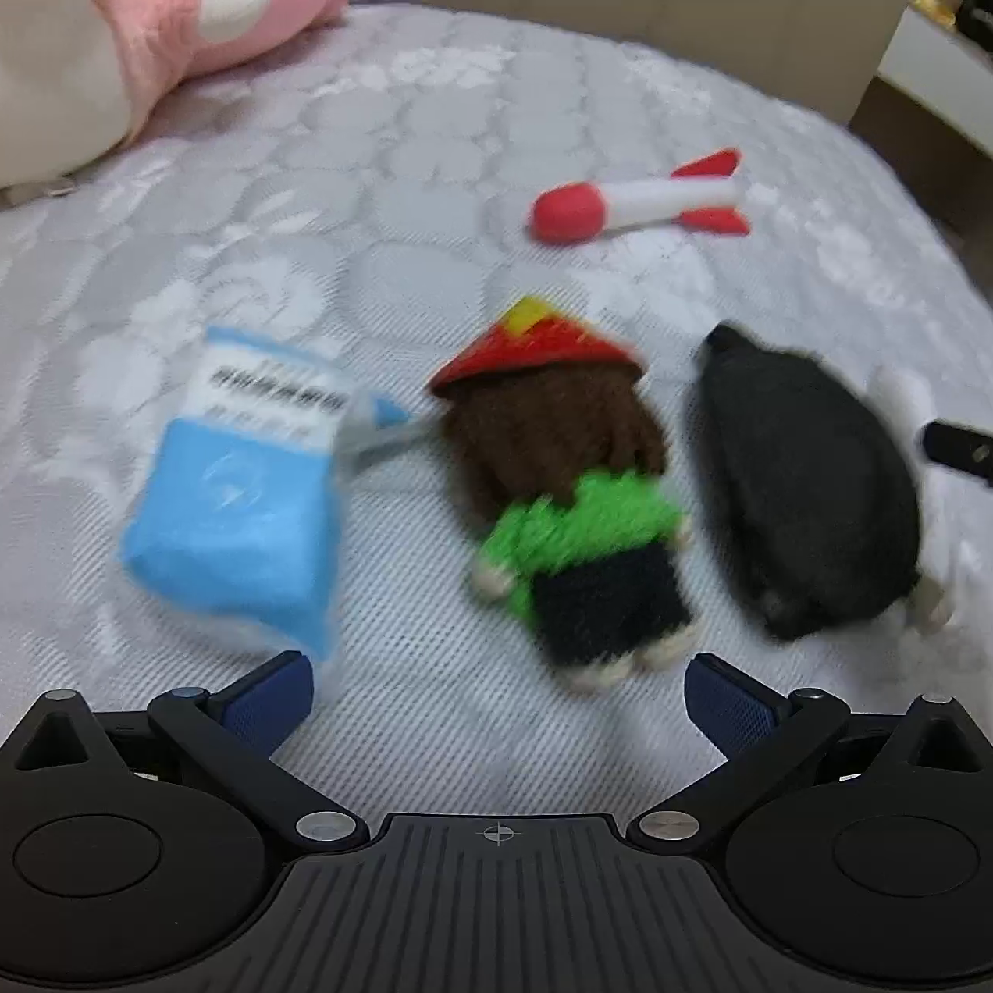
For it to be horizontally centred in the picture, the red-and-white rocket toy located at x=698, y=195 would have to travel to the left.
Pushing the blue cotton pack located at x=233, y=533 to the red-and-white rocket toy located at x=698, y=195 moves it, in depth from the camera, farther
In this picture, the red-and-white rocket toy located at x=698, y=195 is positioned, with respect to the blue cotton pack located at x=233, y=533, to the right.
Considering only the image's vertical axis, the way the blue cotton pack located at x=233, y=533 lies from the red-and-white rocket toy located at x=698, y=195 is down.
